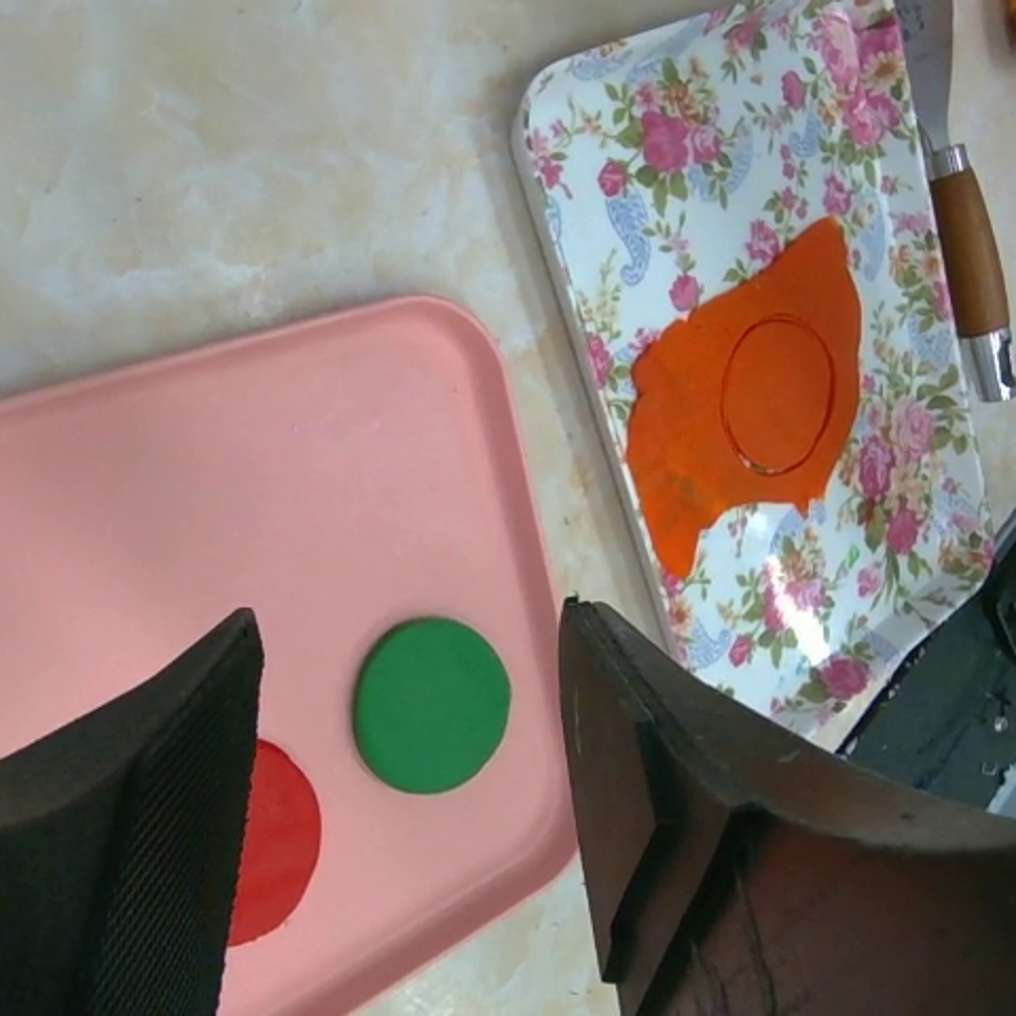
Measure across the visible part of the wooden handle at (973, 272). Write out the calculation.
Actual span: about 7.5 cm
Edge pixels: (955, 174), (985, 332)
Apparent span = sqrt((985 - 955)^2 + (332 - 174)^2) = 161 px
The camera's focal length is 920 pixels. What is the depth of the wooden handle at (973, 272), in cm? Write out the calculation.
Depth = focal length * actual span / apparent span = 920 * 7.5 / 161 = 42.9 cm
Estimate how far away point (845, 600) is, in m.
0.428
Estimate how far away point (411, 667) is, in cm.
31.1
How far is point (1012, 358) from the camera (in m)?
0.443
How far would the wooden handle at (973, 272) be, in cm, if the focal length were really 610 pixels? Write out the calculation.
Depth = focal length * actual span / apparent span = 610 * 7.5 / 161 = 28.4 cm
